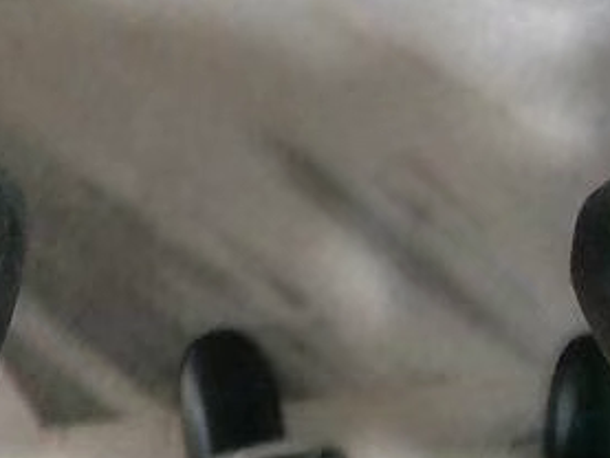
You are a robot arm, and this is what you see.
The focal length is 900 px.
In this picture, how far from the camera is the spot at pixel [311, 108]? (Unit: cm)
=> 66.1cm
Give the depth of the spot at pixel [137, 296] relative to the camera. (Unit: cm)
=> 64.0cm
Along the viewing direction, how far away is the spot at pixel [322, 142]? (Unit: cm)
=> 66.3cm
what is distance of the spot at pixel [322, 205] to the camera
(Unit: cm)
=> 66.3cm
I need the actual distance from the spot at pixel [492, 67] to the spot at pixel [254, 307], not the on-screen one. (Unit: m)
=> 0.254m
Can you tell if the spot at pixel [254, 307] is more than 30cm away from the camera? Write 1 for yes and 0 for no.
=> 1
